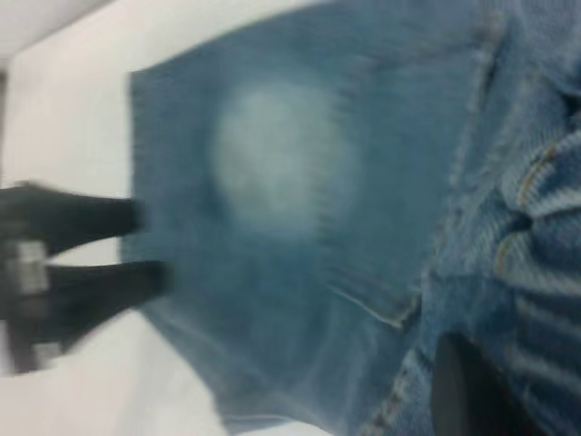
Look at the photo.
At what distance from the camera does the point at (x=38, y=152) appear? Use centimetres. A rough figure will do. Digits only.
75
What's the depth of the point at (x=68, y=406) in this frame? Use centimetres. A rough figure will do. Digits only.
61
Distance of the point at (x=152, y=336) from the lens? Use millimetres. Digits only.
470
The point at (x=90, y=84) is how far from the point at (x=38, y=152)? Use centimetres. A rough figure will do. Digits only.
19
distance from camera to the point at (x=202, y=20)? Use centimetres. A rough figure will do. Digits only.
43
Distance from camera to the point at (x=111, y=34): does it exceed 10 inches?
yes
